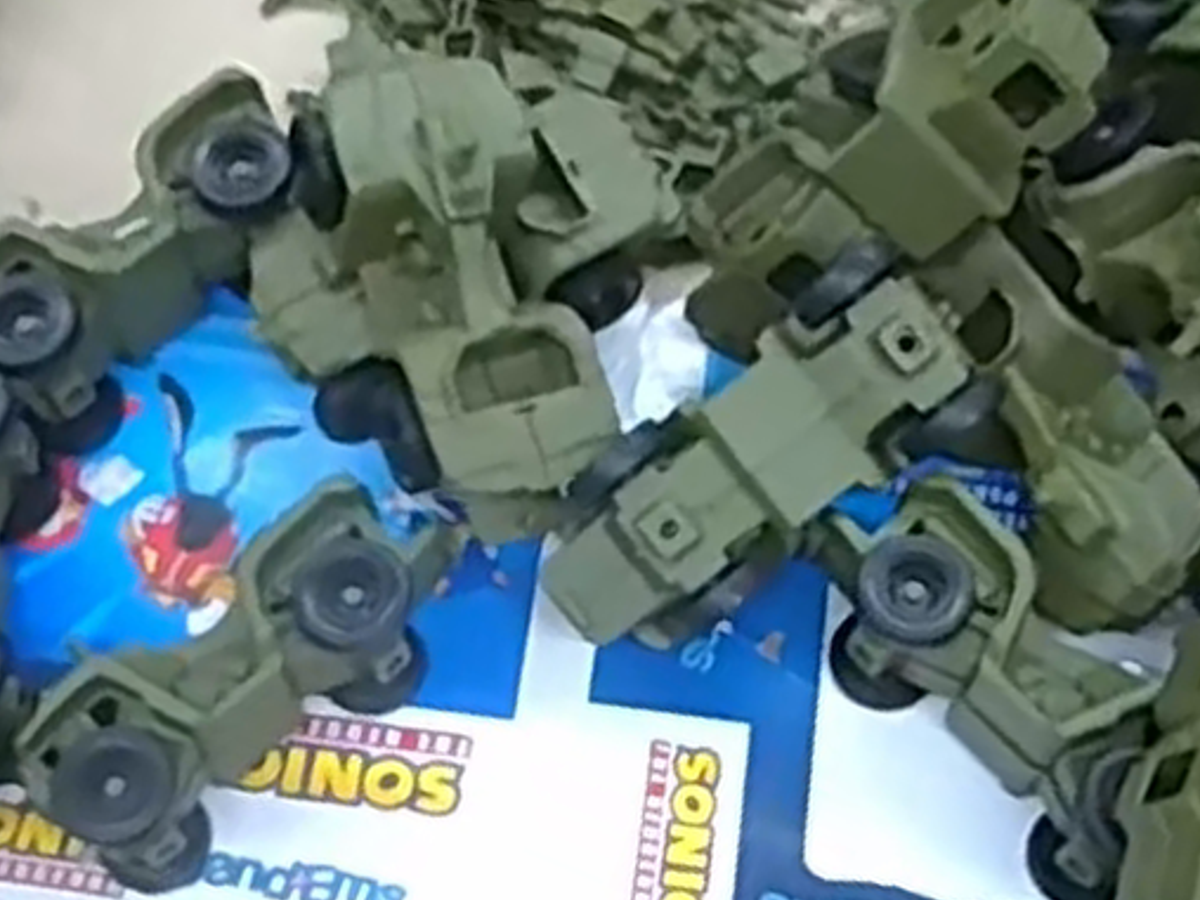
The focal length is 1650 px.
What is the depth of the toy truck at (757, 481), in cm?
64.9
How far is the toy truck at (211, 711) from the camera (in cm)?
65.4
